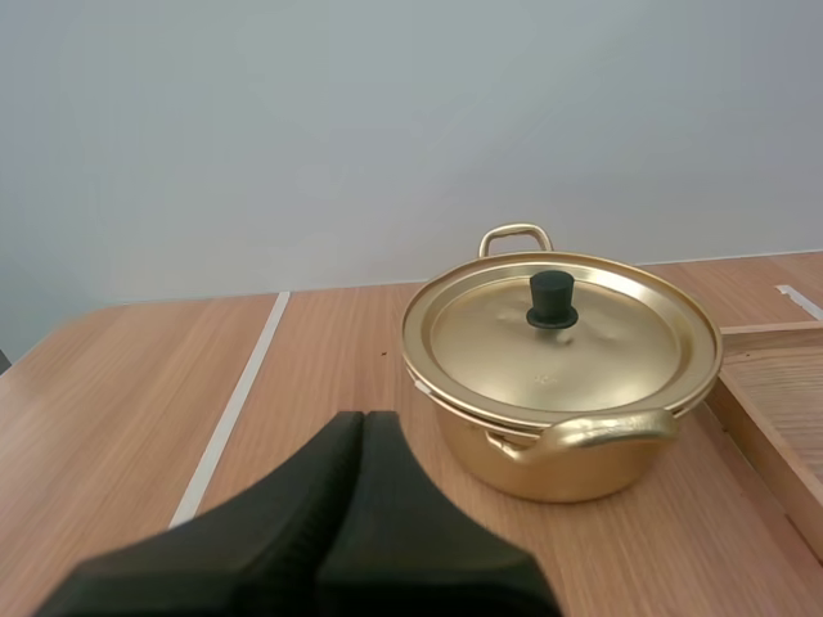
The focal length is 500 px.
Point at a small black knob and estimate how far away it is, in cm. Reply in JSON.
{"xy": [552, 300], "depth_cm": 26.3}
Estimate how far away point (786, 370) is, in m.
0.322
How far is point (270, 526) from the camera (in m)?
0.065
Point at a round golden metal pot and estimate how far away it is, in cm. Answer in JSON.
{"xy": [566, 444], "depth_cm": 19.3}
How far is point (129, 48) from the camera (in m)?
0.379
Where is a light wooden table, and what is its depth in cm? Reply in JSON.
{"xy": [117, 387], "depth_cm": 38.5}
